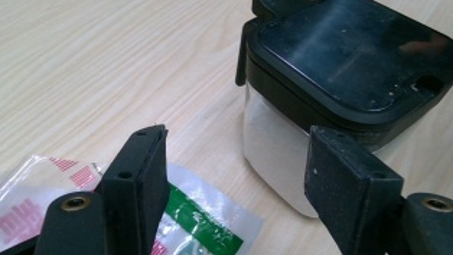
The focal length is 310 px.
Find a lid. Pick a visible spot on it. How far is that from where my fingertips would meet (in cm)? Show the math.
Where the fingertips would meet: at (242, 172), depth ≈ 11.4 cm
Lid: at (364, 64), depth ≈ 12.9 cm
Forward = object depth - fingertip depth = 12.9 - 11.4 = 1.5 cm
Right of the fingertips ≈ 5.2 cm
Down from the fingertips ≈ -4.4 cm
Straight-line distance = √(forward² + right² + down²) = √(1.5² + 5.2² + (-4.4)²) = 7.0 cm
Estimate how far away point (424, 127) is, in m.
0.217
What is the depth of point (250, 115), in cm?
16.9
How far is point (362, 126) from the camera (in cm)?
11.4
